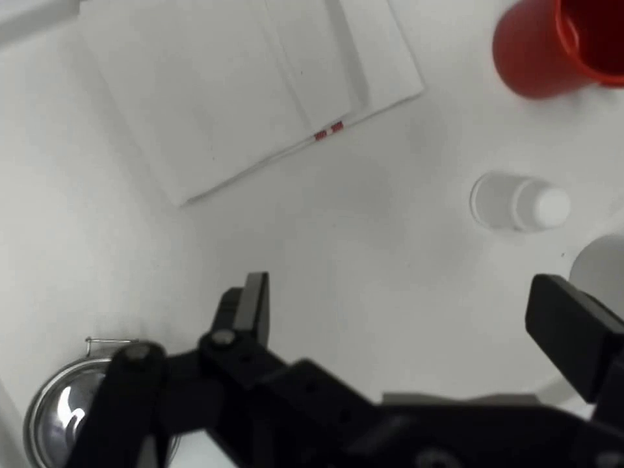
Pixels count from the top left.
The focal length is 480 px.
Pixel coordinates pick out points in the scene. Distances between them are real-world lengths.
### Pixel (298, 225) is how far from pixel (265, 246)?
About 2.9 cm.

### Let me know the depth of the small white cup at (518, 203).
About 33.5 cm.

